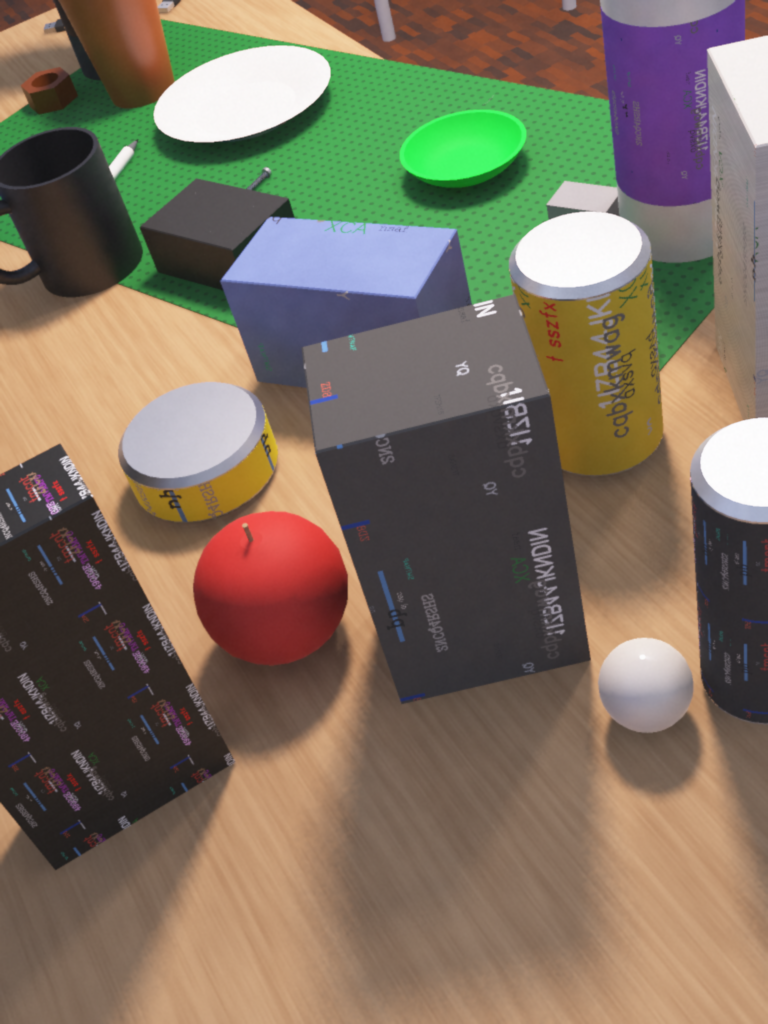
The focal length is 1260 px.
Prompt: How distant is point 47,562 from the can at 198,452? Tell me briefly.
Response: Measured in 3D, the distance from the can at 198,452 to point 47,562 is 227 mm.

Prompt: what is distance of the box at 336,286 to the camera
Tell me briefly.
Response: In camera coordinates, the box at 336,286 has a depth of 684 mm.

Prompt: Is the can at 198,452 farther from the camera than point 511,848?
Response: yes

Prompt: Which is more close to camera, point 549,274 or the plate at 242,94? Tell me briefly.
Response: Depth-wise, of point 549,274 and the plate at 242,94, the nearer is point 549,274.

Prompt: What's nearer the camera in this picture, point 47,562 or point 33,221? Tell me briefly.
Response: Between point 47,562 and point 33,221, the lens is nearest to point 47,562.

Prompt: I'm trying to tell which is farther from the camera, point 290,99 or point 423,857. Tell me briefly.
Response: Seen from the camera, of point 290,99 and point 423,857 the further one is point 290,99.

Prompt: Estimate the real-world distance between the box at 336,286 and point 33,221. Tell me briefly.
Response: Measured point to point, the box at 336,286 and point 33,221 are 263 mm apart.

